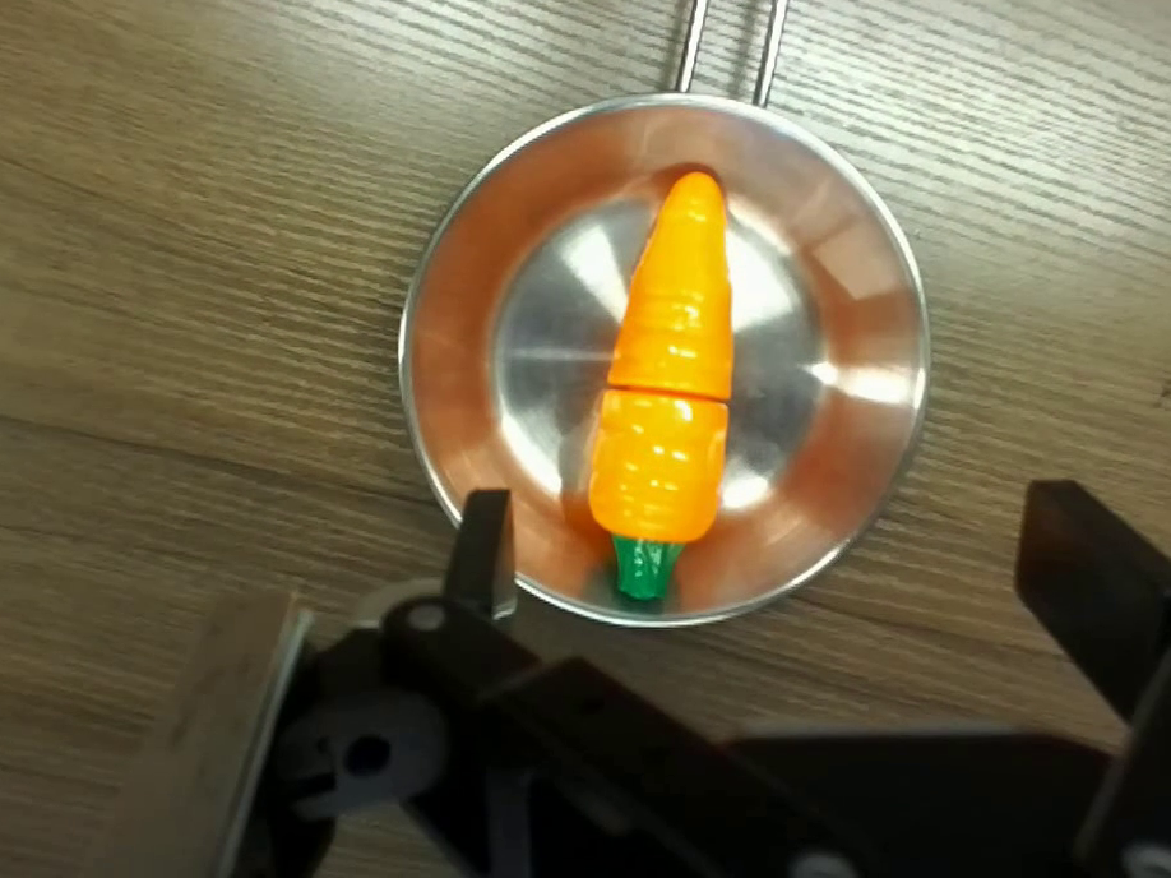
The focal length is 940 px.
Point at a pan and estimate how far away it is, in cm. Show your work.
Location: (515, 305)
Edge pixels: (568, 112), (764, 603)
Apparent span = sqrt((764 - 568)**2 + (603 - 112)**2) = 529 px
Real span ~ 14.0 cm
Distance = focal length * real span / apparent span = 940 * 14.0 / 529 = 24.9 cm
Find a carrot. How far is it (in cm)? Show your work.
Location: (662, 416)
Edge pixels: (640, 598), (694, 174)
Apparent span = sqrt((694 - 640)**2 + (598 - 174)**2) = 427 px
Real span ~ 11.4 cm
Distance = focal length * real span / apparent span = 940 * 11.4 / 427 = 25.1 cm
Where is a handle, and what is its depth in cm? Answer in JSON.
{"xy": [690, 56], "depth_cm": 25.8}
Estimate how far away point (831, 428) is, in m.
0.268
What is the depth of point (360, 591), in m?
0.277
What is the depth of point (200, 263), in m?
0.264
